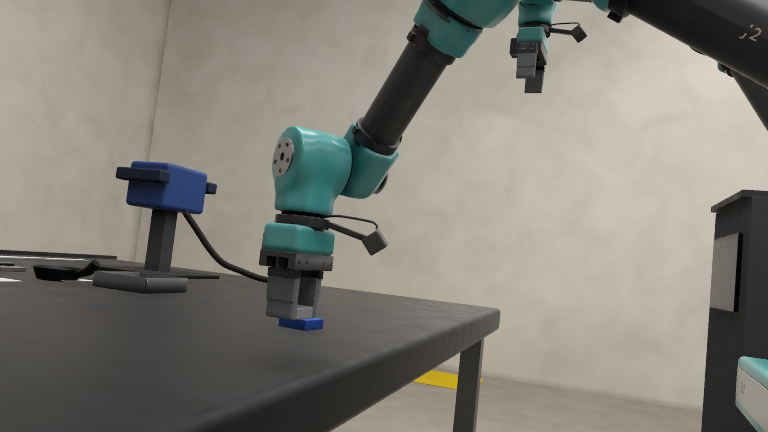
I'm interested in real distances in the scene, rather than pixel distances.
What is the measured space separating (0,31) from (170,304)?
4878mm

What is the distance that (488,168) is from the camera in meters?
5.348

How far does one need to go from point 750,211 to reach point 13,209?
5.391 meters

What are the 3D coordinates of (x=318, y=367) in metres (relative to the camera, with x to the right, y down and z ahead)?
(-0.076, 0.176, 0.687)

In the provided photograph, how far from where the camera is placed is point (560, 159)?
5160mm

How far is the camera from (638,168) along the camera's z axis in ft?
16.258

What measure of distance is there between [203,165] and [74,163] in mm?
1223

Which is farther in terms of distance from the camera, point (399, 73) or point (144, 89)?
point (144, 89)

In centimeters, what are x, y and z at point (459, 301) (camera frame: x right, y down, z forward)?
(67.8, 76.8, 530.5)

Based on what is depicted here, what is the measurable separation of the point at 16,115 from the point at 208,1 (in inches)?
95.23

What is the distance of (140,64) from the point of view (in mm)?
6359

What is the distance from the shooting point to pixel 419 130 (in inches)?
220.05

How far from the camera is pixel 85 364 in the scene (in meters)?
0.575

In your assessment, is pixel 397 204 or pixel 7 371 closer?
pixel 7 371

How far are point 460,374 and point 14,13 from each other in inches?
195.09

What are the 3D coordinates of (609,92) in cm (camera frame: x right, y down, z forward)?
(194.3, -106.4, 509.1)

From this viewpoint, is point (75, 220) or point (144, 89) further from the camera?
point (144, 89)

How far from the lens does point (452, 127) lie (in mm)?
5492

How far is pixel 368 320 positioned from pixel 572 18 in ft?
15.658

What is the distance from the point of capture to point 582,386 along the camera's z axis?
491.5 centimetres

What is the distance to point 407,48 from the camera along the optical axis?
2.293 feet

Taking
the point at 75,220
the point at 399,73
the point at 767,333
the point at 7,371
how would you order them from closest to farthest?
the point at 7,371 < the point at 399,73 < the point at 767,333 < the point at 75,220

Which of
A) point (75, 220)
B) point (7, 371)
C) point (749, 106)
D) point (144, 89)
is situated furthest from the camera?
point (144, 89)
